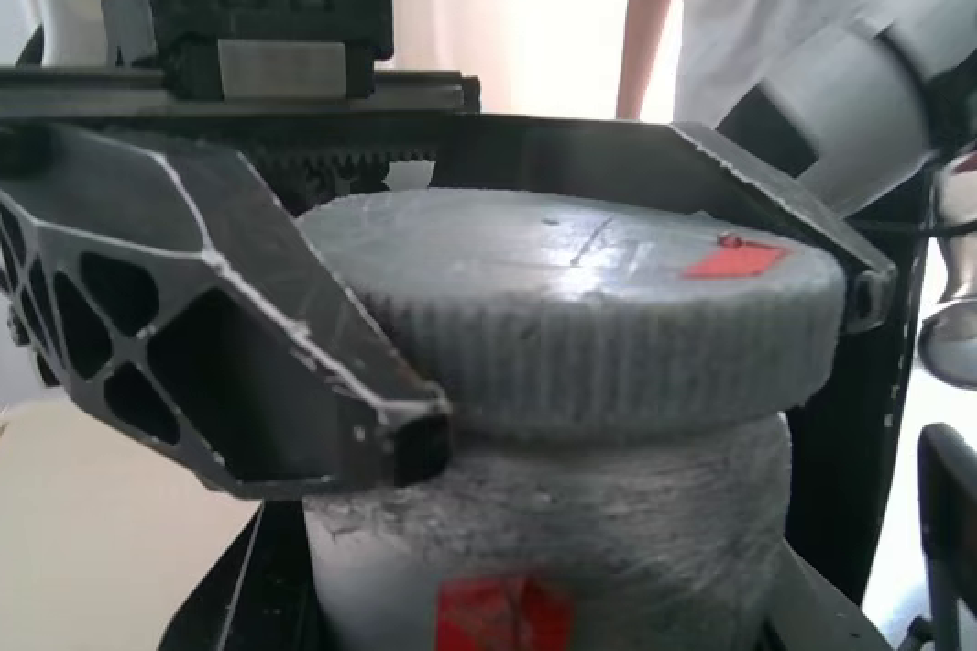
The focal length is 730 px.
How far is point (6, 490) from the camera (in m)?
0.497
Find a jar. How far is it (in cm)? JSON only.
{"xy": [570, 629], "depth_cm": 5.5}
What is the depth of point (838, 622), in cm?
6.3
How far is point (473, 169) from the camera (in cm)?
11.0
